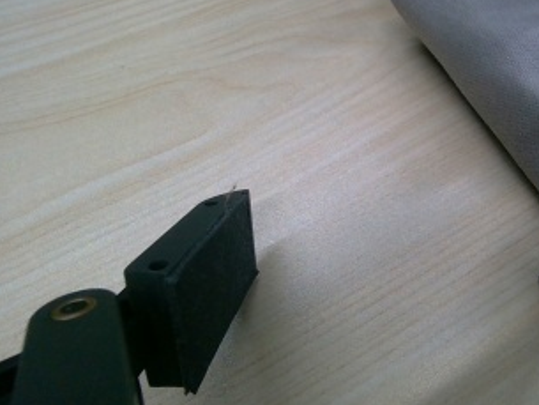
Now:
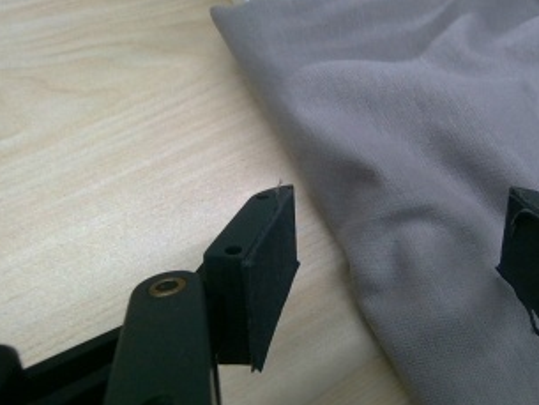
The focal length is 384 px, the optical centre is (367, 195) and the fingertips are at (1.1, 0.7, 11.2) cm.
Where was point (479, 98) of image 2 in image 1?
out of view
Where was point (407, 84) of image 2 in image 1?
out of view
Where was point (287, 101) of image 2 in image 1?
[514, 72]
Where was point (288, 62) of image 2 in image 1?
[508, 27]
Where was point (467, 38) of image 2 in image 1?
out of view
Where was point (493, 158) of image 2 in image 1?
out of view
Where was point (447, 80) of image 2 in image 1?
out of view
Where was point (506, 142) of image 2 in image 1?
out of view
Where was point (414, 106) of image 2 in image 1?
out of view
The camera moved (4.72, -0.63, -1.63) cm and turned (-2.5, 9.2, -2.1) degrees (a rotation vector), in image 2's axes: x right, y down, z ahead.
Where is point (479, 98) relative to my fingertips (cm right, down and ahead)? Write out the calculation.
In image 1: out of view, so can't triangulate
Depth ≈ 11.4 cm
Right of the camera = (x - centre x) * depth / focal length = (479 - 367) * 11.4 / 384 = 3.3 cm
Down from the camera = (y - centre y) * depth / focal length = (98 - 195) * 11.4 / 384 = -2.9 cm
Offset = (right, down, depth) - fingertips = (3.3, -2.9, 11.4) - (1.1, 0.7, 11.2) = (2.2, -3.6, 0.2) cm
Between the fingers? no
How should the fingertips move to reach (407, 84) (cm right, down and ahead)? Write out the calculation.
In image 1: out of view, so can't triangulate
Depth ≈ 12.0 cm
Right of the camera = (x - centre x) * depth / focal length = (407 - 367) * 12.0 / 384 = 1.2 cm
Down from the camera = (y - centre y) * depth / focal length = (84 - 195) * 12.0 / 384 = -3.5 cm
Offset = (right, down, depth) - fingertips = (1.2, -3.5, 12.0) - (1.1, 0.7, 11.2) = (0.1, -4.2, 0.8) cm
Between the fingers? no
